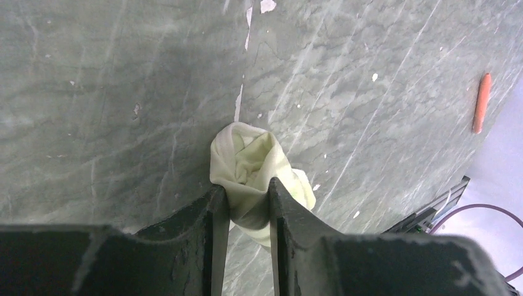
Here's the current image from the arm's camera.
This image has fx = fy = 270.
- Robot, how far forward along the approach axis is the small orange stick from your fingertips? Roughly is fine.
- 21 cm forward.
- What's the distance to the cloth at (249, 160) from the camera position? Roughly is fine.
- 15 cm from the camera.
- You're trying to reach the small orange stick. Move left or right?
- The answer is right.
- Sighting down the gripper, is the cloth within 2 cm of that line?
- Yes.
